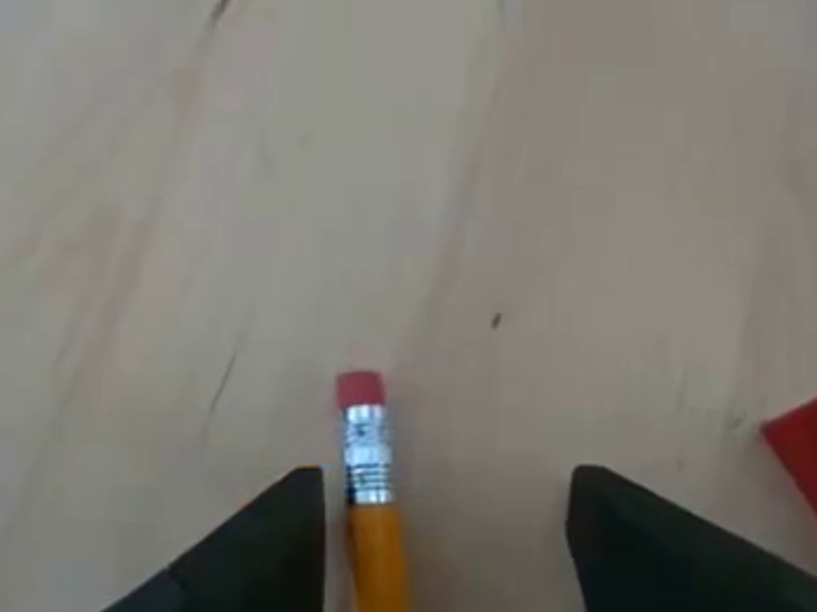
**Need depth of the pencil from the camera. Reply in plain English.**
The depth of the pencil is 10.5 centimeters.

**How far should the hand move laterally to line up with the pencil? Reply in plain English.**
The lateral shift required before the jaws line up with the pencil is 1.2 centimeters left.

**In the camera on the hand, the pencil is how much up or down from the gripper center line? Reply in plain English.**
The vertical component of the pencil's offset from the gripper axis, in the wrist image, is 0.5 centimeters down.

